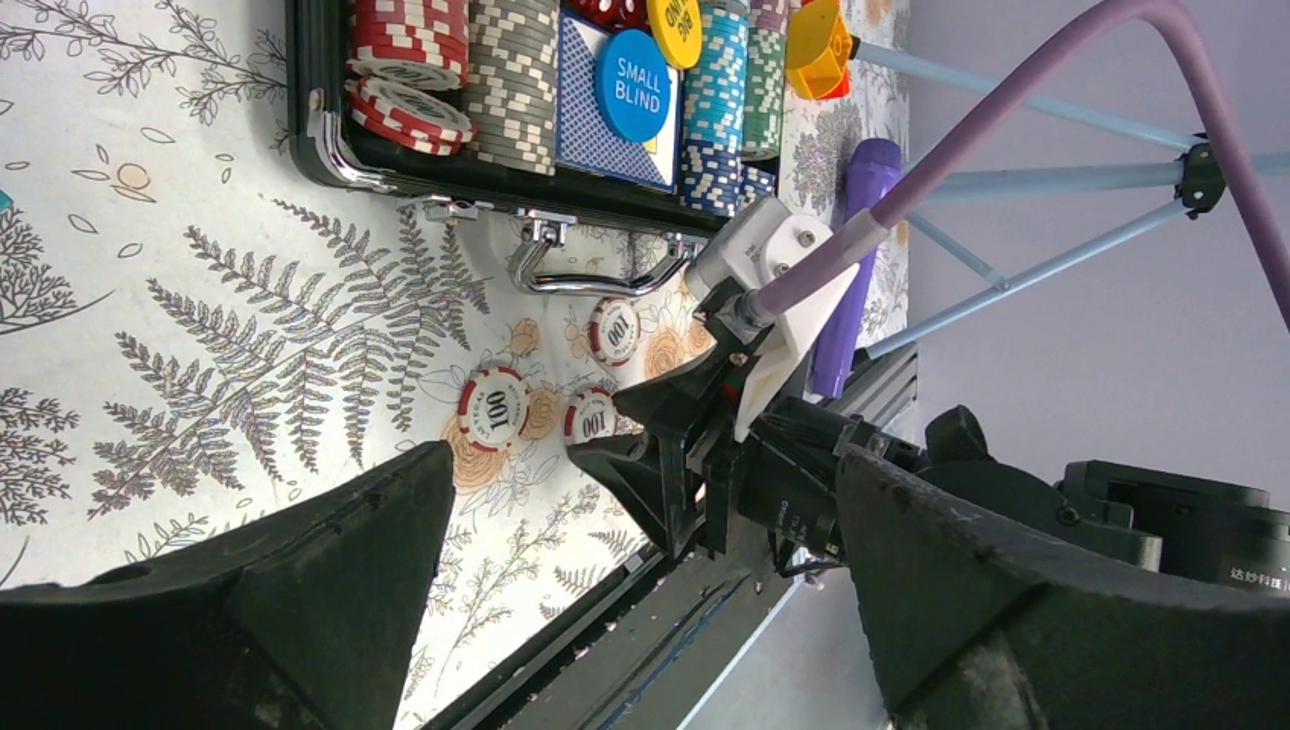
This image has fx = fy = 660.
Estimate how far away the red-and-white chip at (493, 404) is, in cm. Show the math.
Physical span ≈ 3.8 cm
Opposite edges: (493, 368), (493, 449)
Apparent span = 449 − 368 = 81 px
Distance from the camera = focal length × physical span / apparent span = 660 × 3.8 / 81 = 31.0 cm
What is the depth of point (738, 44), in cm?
35.7
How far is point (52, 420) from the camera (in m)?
0.181
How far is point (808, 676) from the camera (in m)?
0.664
